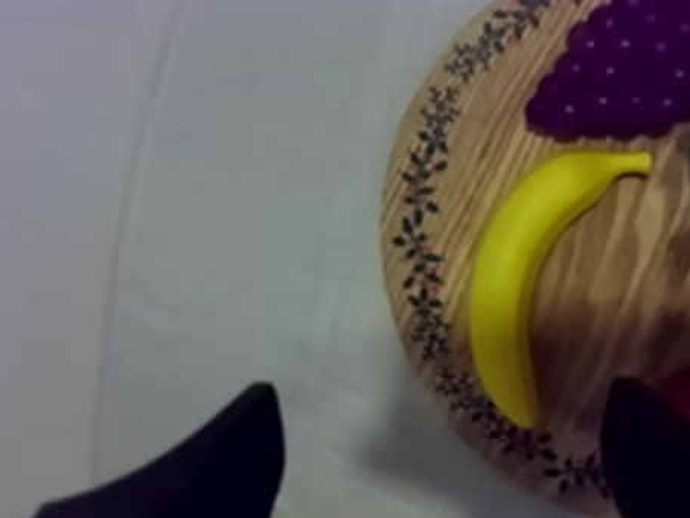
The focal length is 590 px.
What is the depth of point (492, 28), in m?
0.315
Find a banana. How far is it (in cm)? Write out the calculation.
Pixel: (561, 188)
Opposite edges: (483, 386), (589, 151)
Apparent span = √((589 - 483)² + (386 - 151)²) = 258 px
Real span ≈ 13.5 cm
Distance = focal length × real span / apparent span = 590 × 13.5 / 258 = 30.9 cm
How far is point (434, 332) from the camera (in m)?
0.334
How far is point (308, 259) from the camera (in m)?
0.369
